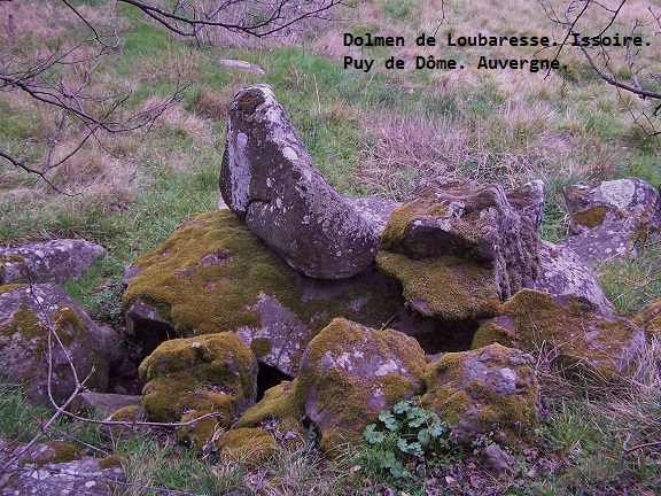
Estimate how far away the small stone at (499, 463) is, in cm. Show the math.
Opposite edges: (483, 449), (515, 475)
True span ~ 17.5 cm
Span in pixels = sqrt((515 - 483)**2 + (475 - 449)**2) = 41 px
Focal length ~ 590 px
Depth = focal length * true span / span in pixels = 590 * 17.5 / 41 = 251.8 cm
